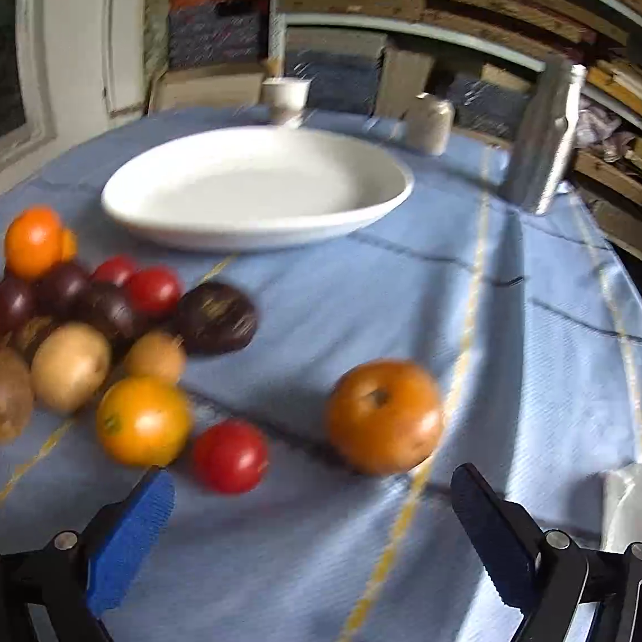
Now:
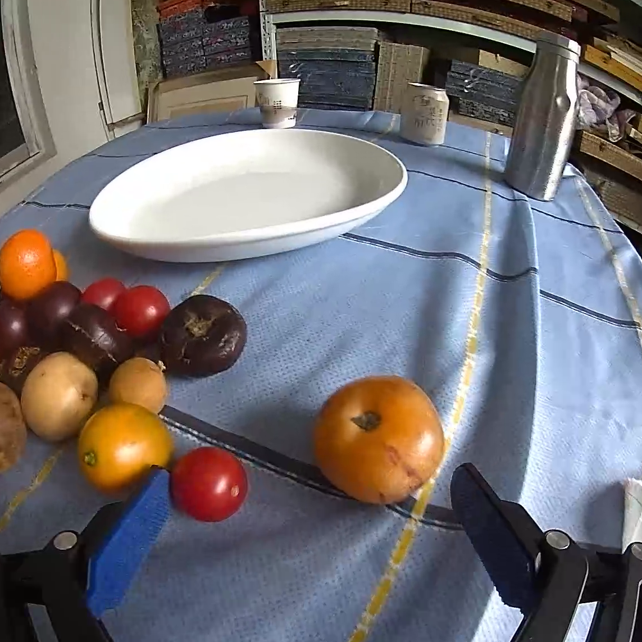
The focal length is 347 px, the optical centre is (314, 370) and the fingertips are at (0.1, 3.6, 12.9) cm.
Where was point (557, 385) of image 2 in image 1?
[543, 383]
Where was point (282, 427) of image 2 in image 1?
[288, 409]
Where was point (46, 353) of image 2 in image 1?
[58, 326]
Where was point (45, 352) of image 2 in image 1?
[56, 324]
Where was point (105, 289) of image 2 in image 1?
[119, 268]
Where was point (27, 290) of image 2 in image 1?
[35, 267]
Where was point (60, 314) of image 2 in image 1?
[69, 292]
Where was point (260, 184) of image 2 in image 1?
[268, 181]
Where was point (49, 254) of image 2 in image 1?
[59, 231]
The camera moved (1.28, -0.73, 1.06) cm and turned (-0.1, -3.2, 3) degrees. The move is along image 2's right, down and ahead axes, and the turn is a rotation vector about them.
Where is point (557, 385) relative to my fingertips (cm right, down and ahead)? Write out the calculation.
Same point in image 1: (543, 383)
Lens distortion: too large to triangulate
Depth by eye ≈ 14.8 cm
Right of the camera ≈ 12.7 cm
Down from the camera ≈ 0.7 cm
Offset = (right, down, depth) - fingertips = (12.7, 0.7, 14.8) - (0.1, 3.6, 12.9) = (12.6, -2.9, 1.9) cm
Is that point where the fingertips would close? no
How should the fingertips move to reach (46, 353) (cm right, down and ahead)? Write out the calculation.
Same point in image 1: (58, 326)
Lens distortion: too large to triangulate
Depth by eye ≈ 14.9 cm
Right of the camera ≈ -14.7 cm
Down from the camera ≈ -0.9 cm
Offset = (right, down, depth) - fingertips = (-14.7, -0.9, 14.9) - (0.1, 3.6, 12.9) = (-14.8, -4.5, 2.0) cm
Is that point where the fingertips would close? no
